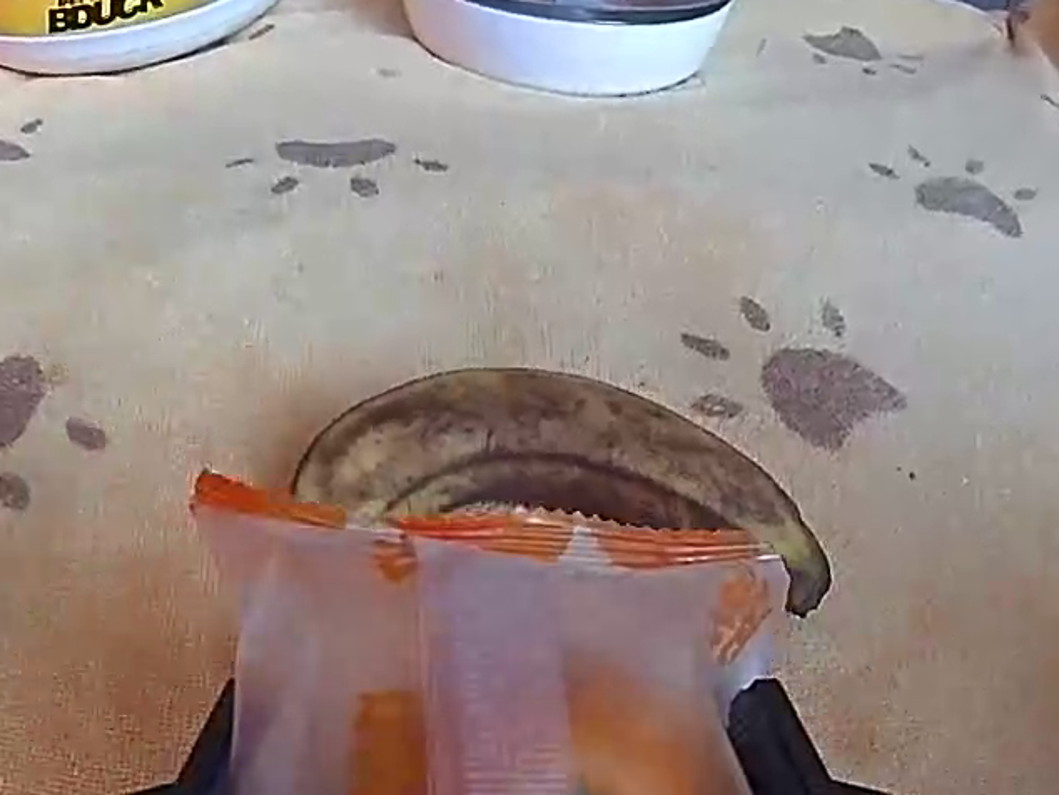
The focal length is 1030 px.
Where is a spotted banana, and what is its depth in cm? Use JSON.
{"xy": [558, 446], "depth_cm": 22.3}
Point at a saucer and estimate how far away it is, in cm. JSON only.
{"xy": [131, 40], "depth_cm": 37.6}
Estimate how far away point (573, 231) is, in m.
0.318
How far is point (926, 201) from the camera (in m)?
0.360
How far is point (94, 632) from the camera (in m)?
0.203
